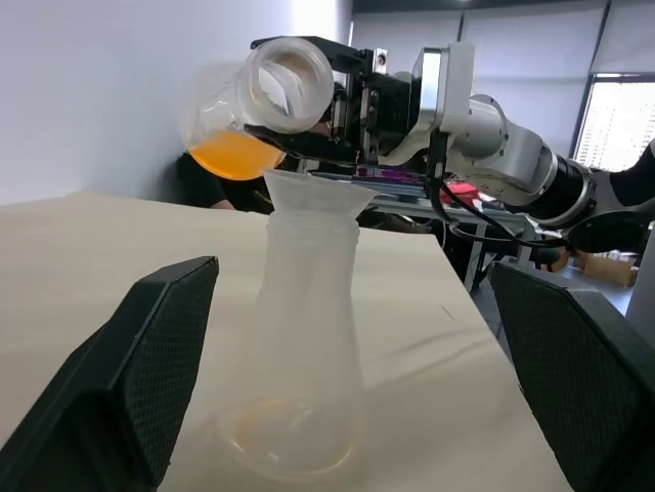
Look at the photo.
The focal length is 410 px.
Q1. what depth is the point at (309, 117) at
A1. About 22.4 cm from the camera.

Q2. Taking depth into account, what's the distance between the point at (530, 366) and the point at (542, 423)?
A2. They're about 1.1 cm apart.

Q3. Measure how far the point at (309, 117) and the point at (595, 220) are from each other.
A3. Looks like 27.1 cm.

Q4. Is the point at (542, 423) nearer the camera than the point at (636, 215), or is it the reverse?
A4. The point at (542, 423), by the look of it.

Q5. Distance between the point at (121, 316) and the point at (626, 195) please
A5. Estimated: 38.8 cm.

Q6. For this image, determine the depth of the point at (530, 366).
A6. 8.2 cm from the camera.

